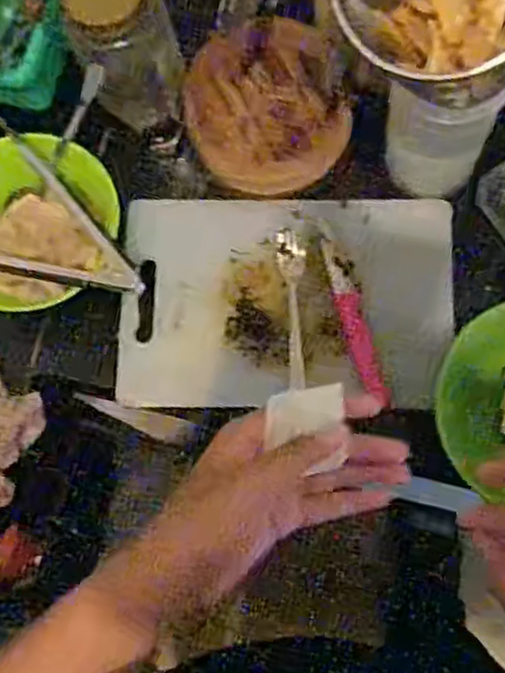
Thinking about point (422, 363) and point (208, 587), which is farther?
point (422, 363)

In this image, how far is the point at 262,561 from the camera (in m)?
0.421

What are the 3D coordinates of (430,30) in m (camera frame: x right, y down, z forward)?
(0.116, -0.197, 0.474)

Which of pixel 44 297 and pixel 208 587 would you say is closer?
pixel 208 587

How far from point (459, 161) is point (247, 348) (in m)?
0.246

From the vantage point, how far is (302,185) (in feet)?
2.206

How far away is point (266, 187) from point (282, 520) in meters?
0.351

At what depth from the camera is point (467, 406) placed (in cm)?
60.2

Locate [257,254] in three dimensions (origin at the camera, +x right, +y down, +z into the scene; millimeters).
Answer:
(6, -72, 654)

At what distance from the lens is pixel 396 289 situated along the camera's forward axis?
2.072ft

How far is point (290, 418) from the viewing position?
0.426 m

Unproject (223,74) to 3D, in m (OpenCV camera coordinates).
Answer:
(-0.022, -0.222, 0.640)

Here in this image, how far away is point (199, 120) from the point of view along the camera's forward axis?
25.71 inches

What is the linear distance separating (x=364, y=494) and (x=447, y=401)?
20.1 centimetres

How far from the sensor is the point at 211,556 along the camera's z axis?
16.13 inches

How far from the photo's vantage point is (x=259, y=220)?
2.146 feet

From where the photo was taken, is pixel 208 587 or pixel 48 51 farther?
pixel 48 51

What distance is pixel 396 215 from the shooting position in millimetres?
646

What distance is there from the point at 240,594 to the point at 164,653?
0.172 ft

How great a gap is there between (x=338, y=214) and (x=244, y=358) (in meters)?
0.153

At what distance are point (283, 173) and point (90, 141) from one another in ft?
0.550
